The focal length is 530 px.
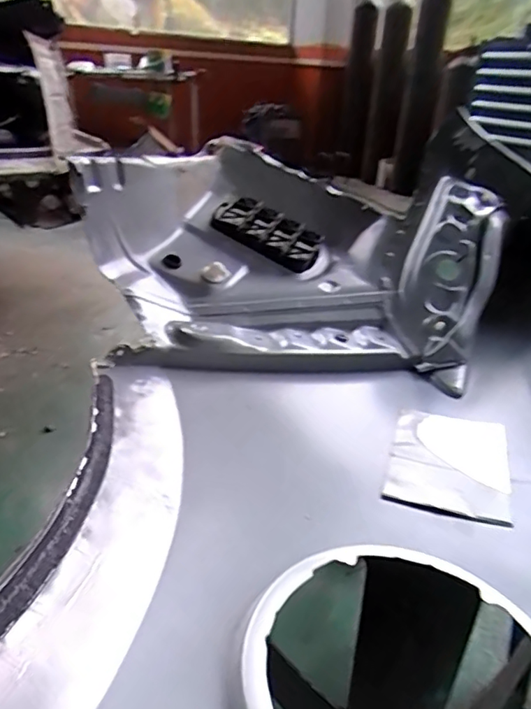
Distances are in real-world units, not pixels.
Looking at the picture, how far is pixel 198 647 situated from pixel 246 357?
1.135 feet

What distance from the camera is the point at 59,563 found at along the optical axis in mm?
315

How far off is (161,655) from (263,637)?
5.7 centimetres

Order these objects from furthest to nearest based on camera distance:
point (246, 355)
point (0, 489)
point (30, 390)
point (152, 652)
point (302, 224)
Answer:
point (30, 390) → point (0, 489) → point (302, 224) → point (246, 355) → point (152, 652)

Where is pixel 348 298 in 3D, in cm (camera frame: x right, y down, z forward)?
(11.0, -7.3, 69.1)

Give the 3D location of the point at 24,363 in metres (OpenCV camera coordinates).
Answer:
(-0.697, 0.025, 1.519)

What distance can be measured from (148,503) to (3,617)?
0.427 feet

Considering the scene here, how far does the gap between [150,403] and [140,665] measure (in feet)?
0.80

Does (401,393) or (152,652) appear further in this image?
(401,393)

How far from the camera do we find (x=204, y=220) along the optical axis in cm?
75.3

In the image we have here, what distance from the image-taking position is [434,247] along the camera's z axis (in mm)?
707

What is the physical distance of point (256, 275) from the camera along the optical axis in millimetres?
713

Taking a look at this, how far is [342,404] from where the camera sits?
61.2 cm

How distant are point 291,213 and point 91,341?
1.25 meters

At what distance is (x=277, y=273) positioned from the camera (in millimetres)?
726

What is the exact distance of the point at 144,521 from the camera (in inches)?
14.76

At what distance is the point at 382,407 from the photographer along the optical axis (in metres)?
0.61

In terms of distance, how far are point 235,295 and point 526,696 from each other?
2.292 feet

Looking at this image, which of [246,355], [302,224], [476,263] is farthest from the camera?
[302,224]

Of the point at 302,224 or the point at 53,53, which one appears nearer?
the point at 302,224

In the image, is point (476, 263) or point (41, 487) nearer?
point (476, 263)

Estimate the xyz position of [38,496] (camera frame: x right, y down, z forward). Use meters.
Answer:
(-0.461, 0.287, 1.066)

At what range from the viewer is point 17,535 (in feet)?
3.20
